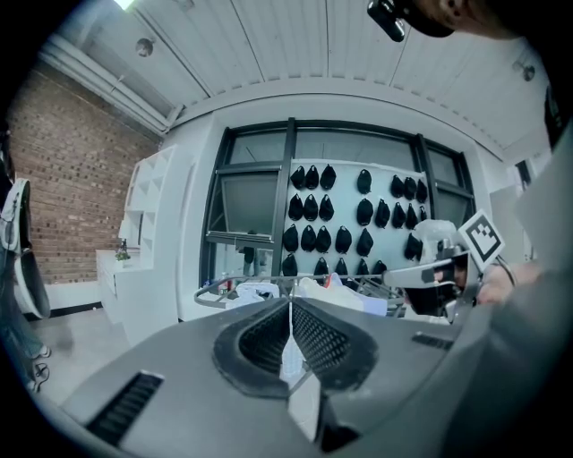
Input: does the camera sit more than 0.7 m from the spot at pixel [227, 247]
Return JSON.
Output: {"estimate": true}
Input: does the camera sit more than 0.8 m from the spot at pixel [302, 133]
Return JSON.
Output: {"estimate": true}
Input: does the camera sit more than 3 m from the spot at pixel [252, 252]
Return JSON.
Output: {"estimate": false}
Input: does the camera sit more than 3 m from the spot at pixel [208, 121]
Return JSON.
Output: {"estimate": false}
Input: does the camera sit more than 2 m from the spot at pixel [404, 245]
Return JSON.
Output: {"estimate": false}
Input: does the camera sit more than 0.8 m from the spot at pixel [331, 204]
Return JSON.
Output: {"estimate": true}
